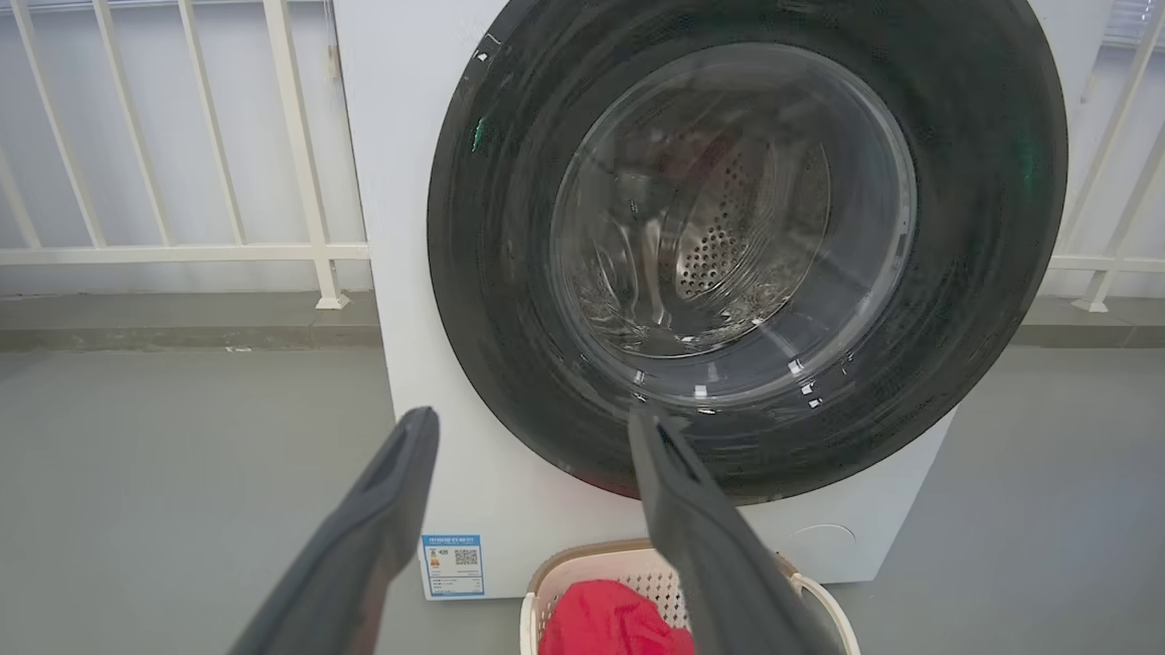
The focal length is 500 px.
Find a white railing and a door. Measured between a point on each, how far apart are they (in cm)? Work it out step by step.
White railing: at (138, 252), depth ≈ 111.4 cm
Door: at (499, 282), depth ≈ 39.8 cm
Gap across the image ≈ 89.9 cm
Depth gap = 111.4 − 39.8 = 71.6 cm
Straight-line distance = √(gap across the image² + depth gap²) = √(89.9² + 71.6²) = 114.9 cm
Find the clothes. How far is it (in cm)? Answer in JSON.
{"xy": [611, 645], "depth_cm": 44.1}
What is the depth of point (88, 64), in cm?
95.0
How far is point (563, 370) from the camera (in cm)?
44.0
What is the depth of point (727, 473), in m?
0.452
